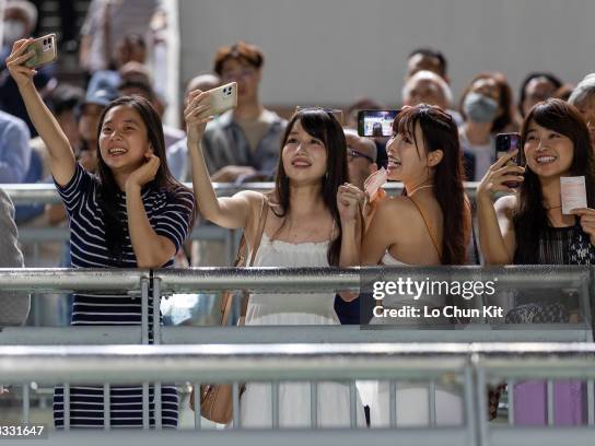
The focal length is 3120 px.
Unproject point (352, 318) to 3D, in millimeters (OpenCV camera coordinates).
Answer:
(236, 409, 13312)

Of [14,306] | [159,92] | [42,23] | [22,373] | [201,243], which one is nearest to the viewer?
[22,373]

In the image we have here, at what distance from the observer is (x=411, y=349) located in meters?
8.21

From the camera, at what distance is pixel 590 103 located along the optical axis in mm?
14819

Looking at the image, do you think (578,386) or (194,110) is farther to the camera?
(194,110)

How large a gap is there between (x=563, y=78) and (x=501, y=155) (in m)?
14.4

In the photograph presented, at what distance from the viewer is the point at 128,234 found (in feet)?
42.2

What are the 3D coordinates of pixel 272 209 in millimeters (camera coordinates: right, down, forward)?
(-105, -58, 13274)

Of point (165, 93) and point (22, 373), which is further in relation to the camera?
point (165, 93)

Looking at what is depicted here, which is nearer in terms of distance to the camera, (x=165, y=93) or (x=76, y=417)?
(x=76, y=417)

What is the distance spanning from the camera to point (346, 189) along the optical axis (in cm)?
1290

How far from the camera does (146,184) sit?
43.5ft

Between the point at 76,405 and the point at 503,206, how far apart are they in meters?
2.45

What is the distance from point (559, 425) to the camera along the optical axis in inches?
332

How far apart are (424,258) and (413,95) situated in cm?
725

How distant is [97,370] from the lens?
8094 millimetres

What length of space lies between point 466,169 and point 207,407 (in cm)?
503

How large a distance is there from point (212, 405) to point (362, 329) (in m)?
0.69

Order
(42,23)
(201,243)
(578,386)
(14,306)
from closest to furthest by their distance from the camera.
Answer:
1. (578,386)
2. (14,306)
3. (201,243)
4. (42,23)

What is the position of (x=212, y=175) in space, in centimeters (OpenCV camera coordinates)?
(-51, -29, 1891)

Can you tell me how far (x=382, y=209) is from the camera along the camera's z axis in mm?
12961

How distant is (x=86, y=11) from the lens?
124ft

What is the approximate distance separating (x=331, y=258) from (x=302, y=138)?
2.66 feet
